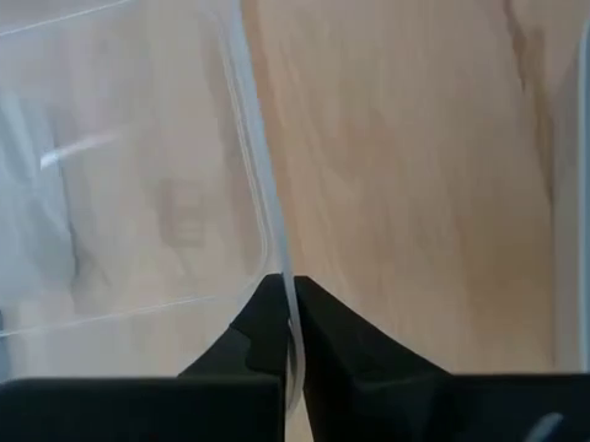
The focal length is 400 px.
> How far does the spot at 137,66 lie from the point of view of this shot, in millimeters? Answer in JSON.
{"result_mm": 319}
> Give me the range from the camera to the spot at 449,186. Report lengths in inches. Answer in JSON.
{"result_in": 9.3}
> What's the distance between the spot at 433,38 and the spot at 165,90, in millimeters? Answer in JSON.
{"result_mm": 195}
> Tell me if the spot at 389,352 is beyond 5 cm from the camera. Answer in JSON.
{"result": true}
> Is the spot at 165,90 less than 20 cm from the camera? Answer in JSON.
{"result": false}
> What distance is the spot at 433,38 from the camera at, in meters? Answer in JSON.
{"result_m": 0.237}
